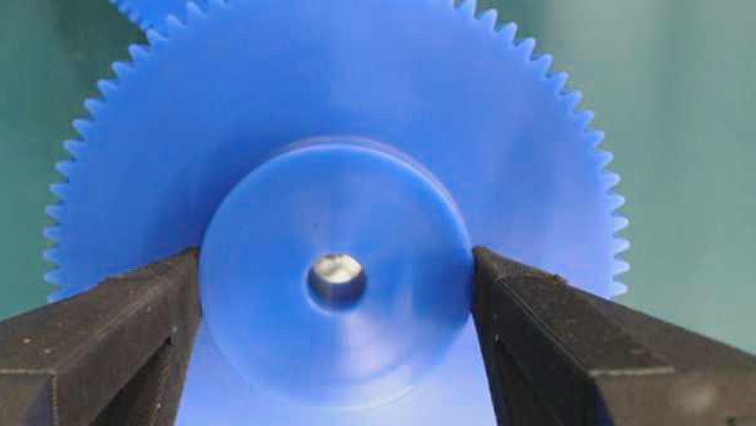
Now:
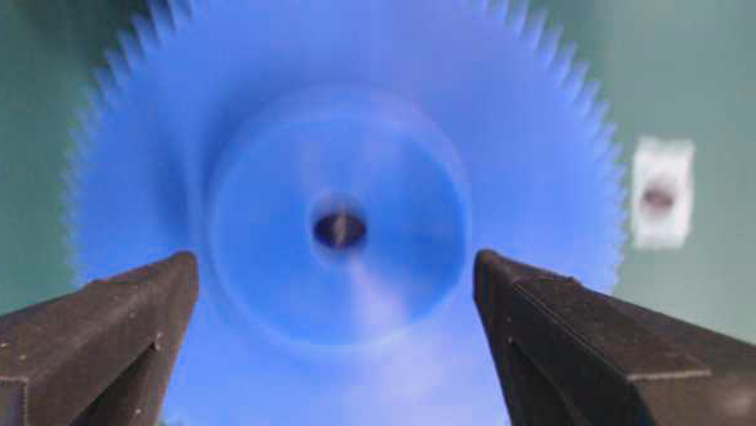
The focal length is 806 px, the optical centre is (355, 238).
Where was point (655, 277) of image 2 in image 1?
hidden
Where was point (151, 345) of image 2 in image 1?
on the gripper
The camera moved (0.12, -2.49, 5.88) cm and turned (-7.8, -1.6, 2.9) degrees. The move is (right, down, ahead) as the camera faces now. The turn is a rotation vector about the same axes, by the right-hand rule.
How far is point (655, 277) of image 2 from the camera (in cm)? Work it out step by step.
Same point in image 1: hidden, so can't triangulate
Depth by eye ≈ 25.8 cm
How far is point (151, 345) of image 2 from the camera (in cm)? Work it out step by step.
Same point in image 1: it moves with the camera, so can't triangulate
Depth by eye ≈ 13.8 cm
